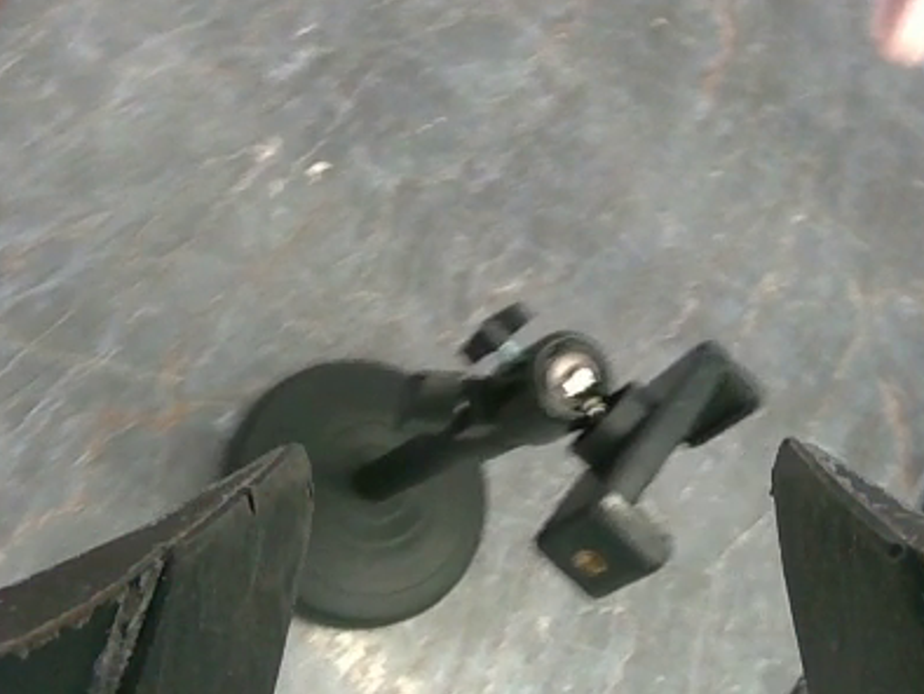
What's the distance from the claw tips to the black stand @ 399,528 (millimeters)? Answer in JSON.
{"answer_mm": 242}
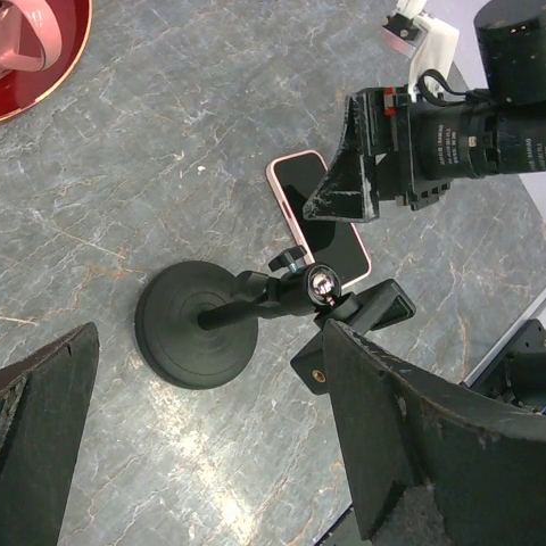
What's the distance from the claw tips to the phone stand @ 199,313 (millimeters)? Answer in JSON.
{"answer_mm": 233}
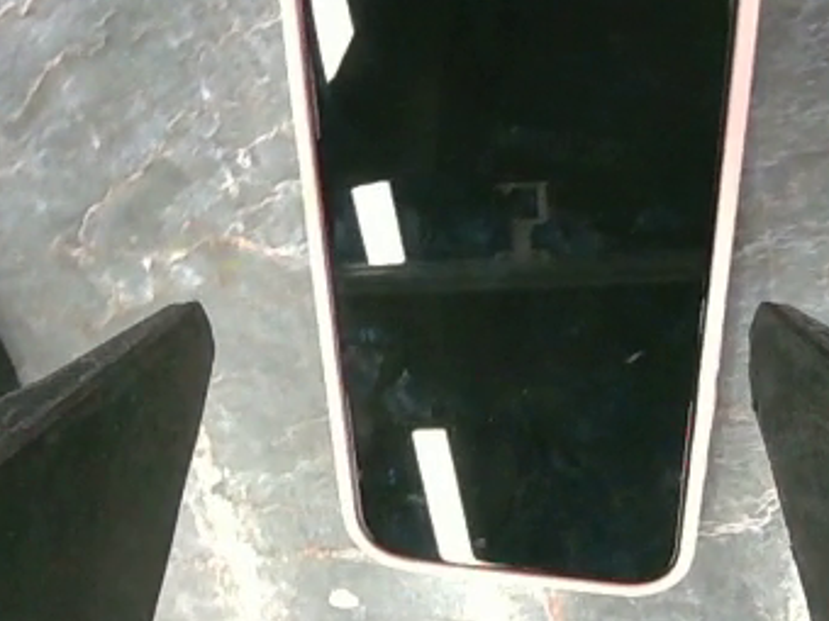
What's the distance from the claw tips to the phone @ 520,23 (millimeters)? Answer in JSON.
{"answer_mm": 48}
